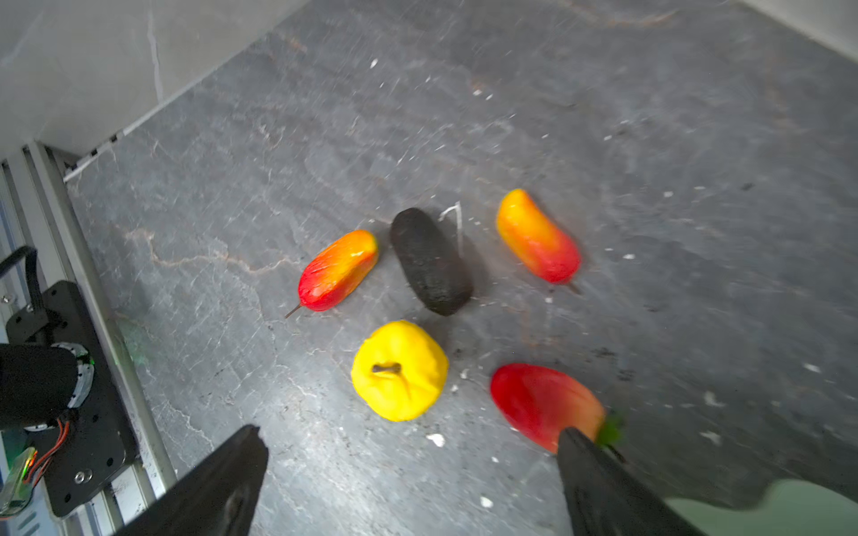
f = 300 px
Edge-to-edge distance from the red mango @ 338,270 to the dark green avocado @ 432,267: 1.4 cm
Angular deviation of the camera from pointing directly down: 18°
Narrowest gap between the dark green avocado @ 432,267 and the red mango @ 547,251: 4.2 cm
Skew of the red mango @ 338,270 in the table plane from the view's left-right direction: 42°
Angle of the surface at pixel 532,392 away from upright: 63°
